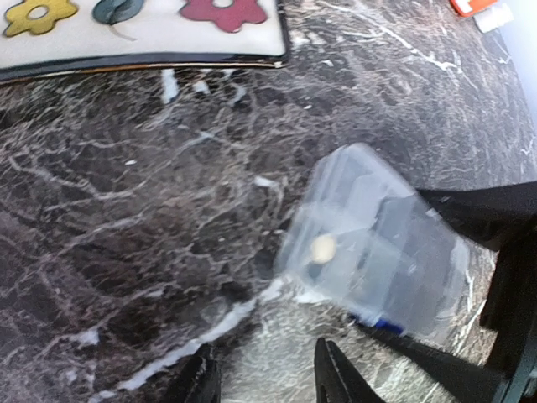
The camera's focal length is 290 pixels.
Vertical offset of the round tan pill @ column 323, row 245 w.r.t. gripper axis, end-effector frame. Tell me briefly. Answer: Go 1.7 centimetres up.
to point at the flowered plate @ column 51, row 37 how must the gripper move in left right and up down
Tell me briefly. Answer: Go 8.0 centimetres to the left and 11.2 centimetres up.
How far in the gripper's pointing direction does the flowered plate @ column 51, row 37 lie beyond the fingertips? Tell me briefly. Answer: Around 2.9 centimetres to go.
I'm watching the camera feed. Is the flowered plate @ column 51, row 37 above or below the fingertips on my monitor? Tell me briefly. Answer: In the frame, the flowered plate @ column 51, row 37 is above the fingertips.
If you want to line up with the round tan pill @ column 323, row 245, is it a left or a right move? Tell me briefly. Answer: It's right for the round tan pill @ column 323, row 245.
